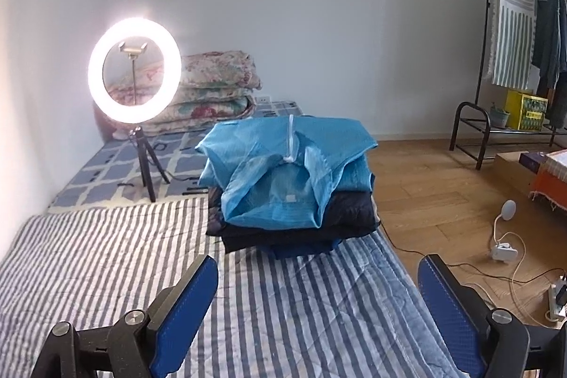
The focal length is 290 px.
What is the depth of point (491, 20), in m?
1.479
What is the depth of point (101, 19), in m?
1.031
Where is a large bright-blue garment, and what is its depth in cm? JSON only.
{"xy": [270, 192], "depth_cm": 48.3}
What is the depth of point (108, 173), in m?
0.884
